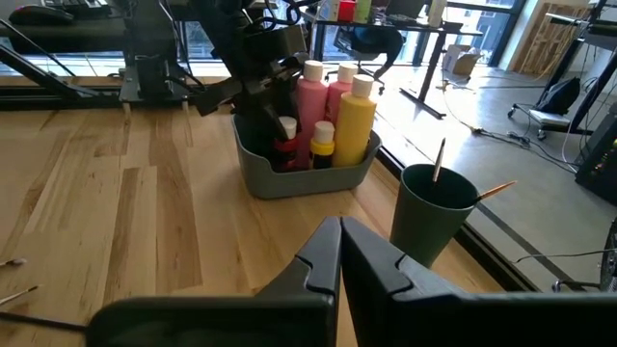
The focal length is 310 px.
How much distance lies between point (65, 333) and point (566, 166), point to point?
[a] 12.43 m
[b] 6.30 m
[c] 1.62 m
[d] 3.19 m
[d] 3.19 m
How much distance lies between point (528, 270) and point (154, 62), point to point?
[a] 0.32 m
[b] 0.56 m
[c] 1.77 m
[d] 1.00 m
[c] 1.77 m
How much distance lies between point (554, 79) and point (450, 38), point to point?
[a] 2.37 m
[b] 1.30 m
[b] 1.30 m
what's the gap in depth from point (65, 333) to point (154, 62)
[a] 0.33 m
[b] 0.68 m
[c] 1.40 m
[d] 2.86 m
[a] 0.33 m
What's the depth of point (566, 166) in this frame?
[a] 2.51 m
[b] 1.24 m
[a] 2.51 m
What's the camera-distance offset of point (450, 38) beyond point (554, 79)?
[a] 0.39 m
[b] 2.96 m
[c] 1.51 m
[d] 0.77 m
[d] 0.77 m
